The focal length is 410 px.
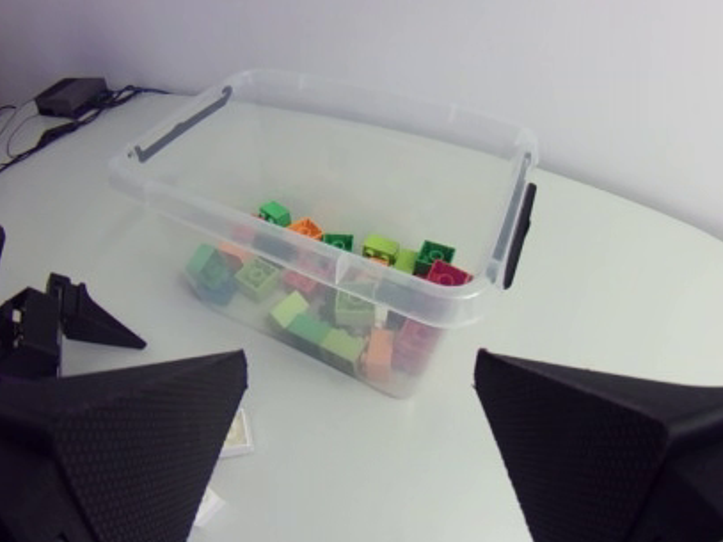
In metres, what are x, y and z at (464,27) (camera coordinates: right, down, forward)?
(0.138, -0.324, 0.458)

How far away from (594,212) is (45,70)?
153.2cm

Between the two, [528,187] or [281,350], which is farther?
[281,350]

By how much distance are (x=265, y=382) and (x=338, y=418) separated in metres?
0.071

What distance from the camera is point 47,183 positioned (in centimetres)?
55.0

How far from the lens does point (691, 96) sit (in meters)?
0.364

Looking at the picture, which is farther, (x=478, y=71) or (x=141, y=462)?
(x=478, y=71)

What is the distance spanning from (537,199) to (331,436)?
393mm

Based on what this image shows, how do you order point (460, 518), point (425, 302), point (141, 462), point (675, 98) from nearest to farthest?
point (141, 462) < point (425, 302) < point (460, 518) < point (675, 98)

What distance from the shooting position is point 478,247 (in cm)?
35.9

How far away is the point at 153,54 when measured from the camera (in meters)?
0.699

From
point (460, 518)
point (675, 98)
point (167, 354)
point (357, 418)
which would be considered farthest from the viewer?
point (675, 98)

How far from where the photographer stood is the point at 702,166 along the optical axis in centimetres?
41.8

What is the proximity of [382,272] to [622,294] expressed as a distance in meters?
0.355

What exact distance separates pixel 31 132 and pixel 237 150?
32.34 inches

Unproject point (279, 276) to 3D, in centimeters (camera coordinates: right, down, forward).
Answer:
(-5.1, 0.3, 25.0)

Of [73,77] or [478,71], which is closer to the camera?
[478,71]

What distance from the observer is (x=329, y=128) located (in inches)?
13.83

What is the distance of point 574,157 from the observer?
521 millimetres

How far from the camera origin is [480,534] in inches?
9.65

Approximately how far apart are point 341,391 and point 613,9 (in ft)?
1.746

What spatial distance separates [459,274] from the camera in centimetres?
34.0

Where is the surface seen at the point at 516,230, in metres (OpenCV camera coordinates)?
(0.090, -0.023, 0.223)
